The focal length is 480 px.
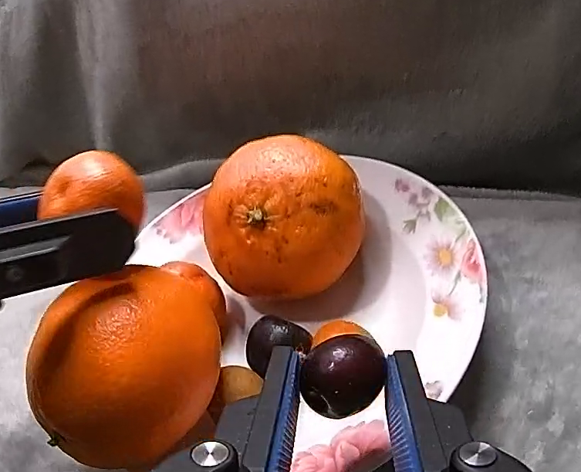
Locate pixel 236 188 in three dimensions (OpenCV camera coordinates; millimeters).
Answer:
(-22, -20, 194)

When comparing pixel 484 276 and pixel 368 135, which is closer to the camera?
pixel 484 276

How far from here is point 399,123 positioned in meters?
0.245

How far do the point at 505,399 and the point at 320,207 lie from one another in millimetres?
103

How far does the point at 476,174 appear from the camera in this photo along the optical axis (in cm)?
24.3

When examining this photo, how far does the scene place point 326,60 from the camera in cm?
23.3

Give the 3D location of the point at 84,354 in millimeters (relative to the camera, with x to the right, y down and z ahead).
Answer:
(-60, 33, 125)

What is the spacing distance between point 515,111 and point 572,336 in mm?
111

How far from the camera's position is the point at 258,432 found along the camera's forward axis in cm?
8.5

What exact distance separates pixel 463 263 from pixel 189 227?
0.144 metres

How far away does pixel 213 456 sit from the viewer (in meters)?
0.078

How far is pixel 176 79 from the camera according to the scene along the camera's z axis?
0.880 feet

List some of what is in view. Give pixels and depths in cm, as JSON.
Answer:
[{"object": "dark plum", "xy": [343, 375], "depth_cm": 11.1}]

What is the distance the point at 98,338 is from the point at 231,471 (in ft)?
0.229

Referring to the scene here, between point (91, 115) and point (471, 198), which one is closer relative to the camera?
point (471, 198)

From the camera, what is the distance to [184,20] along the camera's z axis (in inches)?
9.33

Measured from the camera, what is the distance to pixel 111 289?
14.2cm

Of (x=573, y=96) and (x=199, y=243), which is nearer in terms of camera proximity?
(x=573, y=96)
